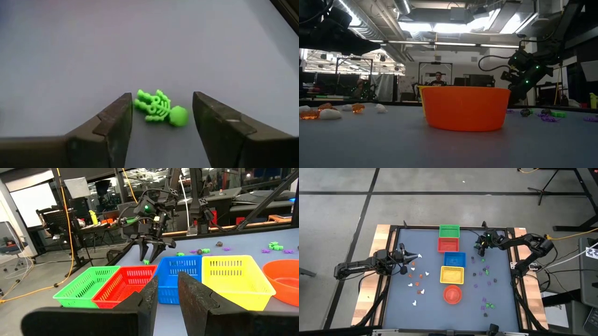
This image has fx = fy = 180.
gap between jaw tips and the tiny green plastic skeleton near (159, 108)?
0.4 cm
